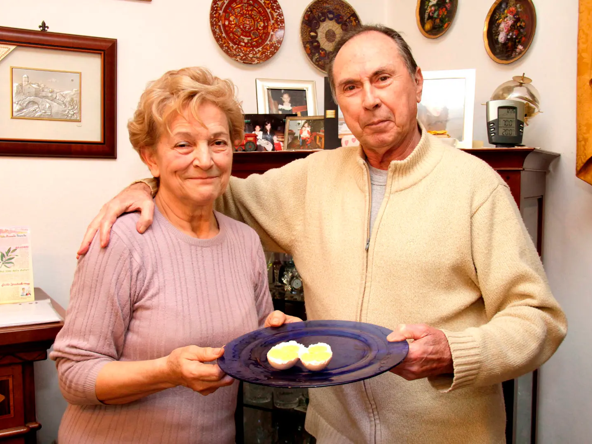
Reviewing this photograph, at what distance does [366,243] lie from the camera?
147 centimetres

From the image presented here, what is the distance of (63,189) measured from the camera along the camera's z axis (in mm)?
2423

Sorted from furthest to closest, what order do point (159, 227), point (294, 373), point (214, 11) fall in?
point (214, 11) → point (159, 227) → point (294, 373)

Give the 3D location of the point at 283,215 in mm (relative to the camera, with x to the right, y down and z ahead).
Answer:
(-41, -22, 1738)

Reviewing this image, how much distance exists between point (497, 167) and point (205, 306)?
4.39 feet

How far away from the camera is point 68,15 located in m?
2.38

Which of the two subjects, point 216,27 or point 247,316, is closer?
point 247,316

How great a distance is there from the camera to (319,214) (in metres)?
1.62

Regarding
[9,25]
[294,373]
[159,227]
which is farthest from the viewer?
[9,25]

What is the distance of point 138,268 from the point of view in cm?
130

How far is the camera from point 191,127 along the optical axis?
4.44 feet

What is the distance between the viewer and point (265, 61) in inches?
115

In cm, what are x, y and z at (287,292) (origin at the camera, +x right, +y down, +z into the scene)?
(-4, 34, 250)

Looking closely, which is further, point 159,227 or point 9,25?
point 9,25

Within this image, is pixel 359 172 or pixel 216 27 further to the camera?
pixel 216 27

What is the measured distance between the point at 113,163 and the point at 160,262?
4.48 feet

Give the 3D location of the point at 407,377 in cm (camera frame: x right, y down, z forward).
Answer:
(26, 36, 120)

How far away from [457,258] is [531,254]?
7.9 inches

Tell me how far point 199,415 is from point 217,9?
7.15ft

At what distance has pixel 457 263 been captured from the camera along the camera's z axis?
139 cm

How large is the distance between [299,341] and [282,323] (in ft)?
0.30

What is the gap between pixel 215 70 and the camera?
2790 mm

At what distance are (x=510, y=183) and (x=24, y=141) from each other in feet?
6.94
